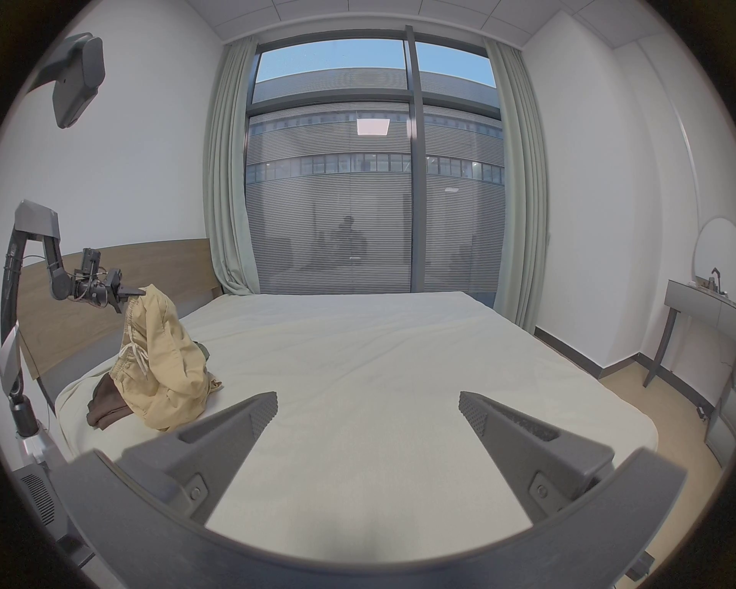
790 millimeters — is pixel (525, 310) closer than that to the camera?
no
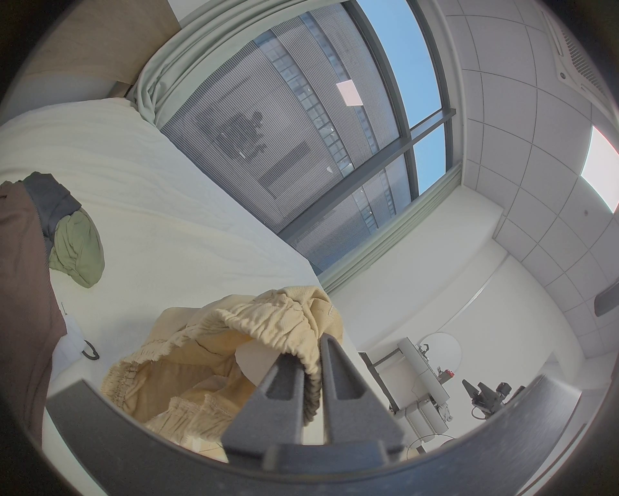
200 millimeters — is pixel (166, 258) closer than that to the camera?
no
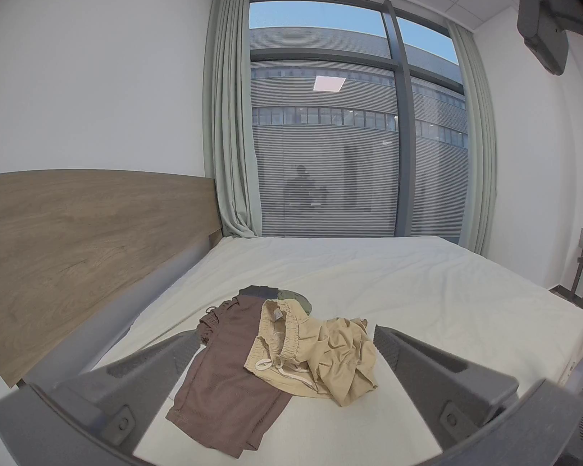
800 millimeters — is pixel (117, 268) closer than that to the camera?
yes
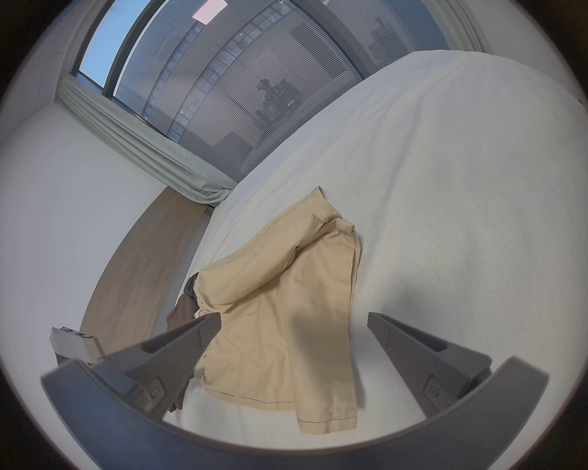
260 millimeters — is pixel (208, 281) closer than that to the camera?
no
